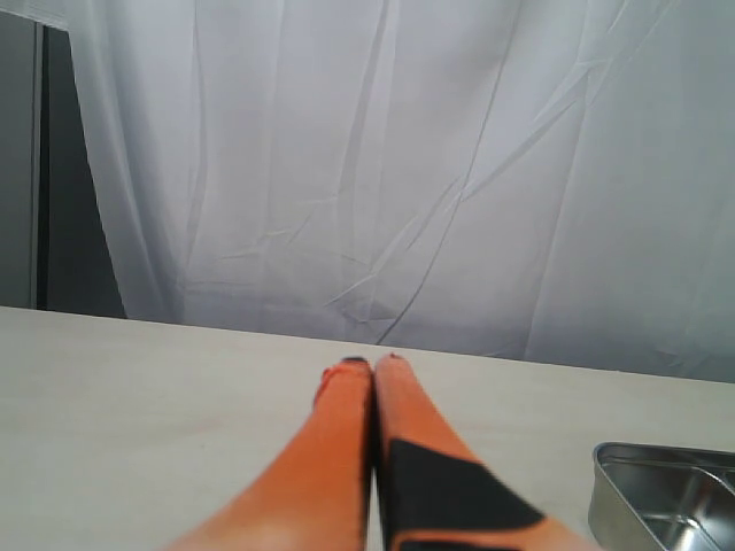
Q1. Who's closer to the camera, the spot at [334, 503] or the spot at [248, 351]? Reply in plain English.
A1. I'd say the spot at [334, 503].

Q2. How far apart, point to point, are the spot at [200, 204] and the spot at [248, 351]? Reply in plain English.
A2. approx 21.4 centimeters

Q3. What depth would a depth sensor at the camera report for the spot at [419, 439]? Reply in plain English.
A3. 8.3 centimeters, roughly.

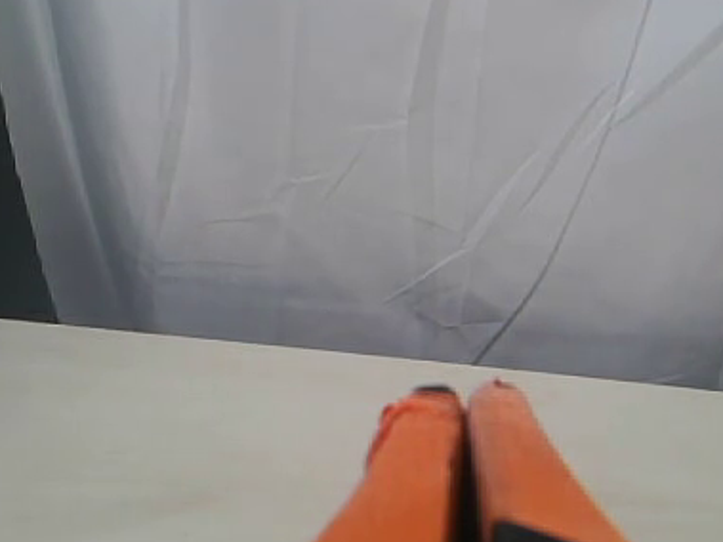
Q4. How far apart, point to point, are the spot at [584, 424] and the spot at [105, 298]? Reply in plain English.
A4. approx 42.1 centimeters

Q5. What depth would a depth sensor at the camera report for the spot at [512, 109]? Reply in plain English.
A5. 74.7 centimeters, roughly.

